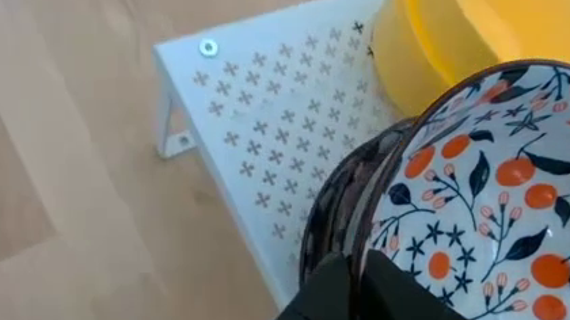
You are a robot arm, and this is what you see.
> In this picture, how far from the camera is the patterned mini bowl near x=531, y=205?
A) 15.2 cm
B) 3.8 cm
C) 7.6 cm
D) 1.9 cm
A
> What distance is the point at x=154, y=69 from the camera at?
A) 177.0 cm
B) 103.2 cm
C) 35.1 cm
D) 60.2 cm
C
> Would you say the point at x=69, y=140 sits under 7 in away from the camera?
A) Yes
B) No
B
